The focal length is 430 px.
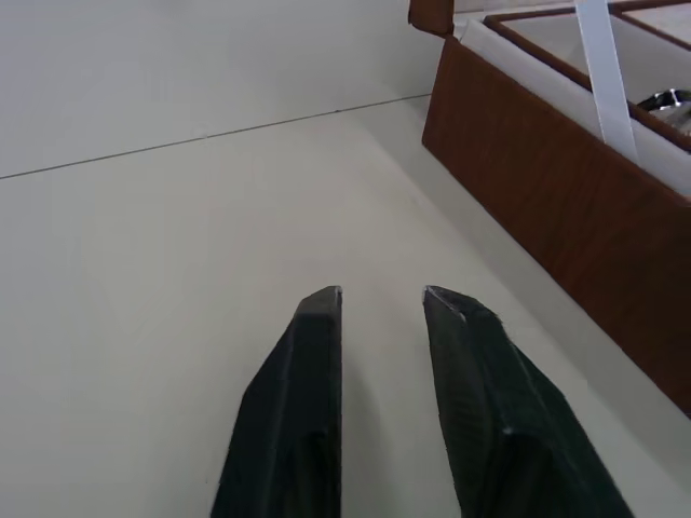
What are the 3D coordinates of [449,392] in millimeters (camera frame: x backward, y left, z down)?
(-77, -19, 25)

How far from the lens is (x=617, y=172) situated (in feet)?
0.407

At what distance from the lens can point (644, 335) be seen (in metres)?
0.130

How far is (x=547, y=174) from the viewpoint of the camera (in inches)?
5.77

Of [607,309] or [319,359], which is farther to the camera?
[607,309]

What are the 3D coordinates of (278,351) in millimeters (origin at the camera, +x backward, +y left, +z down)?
(-73, 12, 16)

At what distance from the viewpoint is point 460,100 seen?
6.96 inches

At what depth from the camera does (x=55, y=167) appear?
0.609 ft

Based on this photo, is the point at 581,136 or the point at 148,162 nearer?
the point at 581,136

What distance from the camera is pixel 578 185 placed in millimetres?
137

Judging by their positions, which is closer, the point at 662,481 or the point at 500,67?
the point at 662,481

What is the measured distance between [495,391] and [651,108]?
0.363ft

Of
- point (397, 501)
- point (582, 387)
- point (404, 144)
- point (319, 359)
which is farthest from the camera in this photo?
point (404, 144)

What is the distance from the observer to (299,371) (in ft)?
0.218

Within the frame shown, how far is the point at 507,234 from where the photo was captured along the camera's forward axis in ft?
0.567

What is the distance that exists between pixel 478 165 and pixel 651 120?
2.61 inches

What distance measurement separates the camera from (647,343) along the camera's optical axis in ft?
0.425

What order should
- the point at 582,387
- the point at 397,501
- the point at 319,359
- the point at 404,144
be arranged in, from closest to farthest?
the point at 319,359, the point at 397,501, the point at 582,387, the point at 404,144

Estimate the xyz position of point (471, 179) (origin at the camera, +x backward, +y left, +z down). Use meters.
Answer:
(-0.185, -0.054, -0.033)

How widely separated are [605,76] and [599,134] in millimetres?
16

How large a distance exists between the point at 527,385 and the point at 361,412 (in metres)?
0.057

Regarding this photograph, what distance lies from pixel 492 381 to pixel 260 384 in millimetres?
36

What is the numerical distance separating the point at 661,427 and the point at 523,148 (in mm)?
98
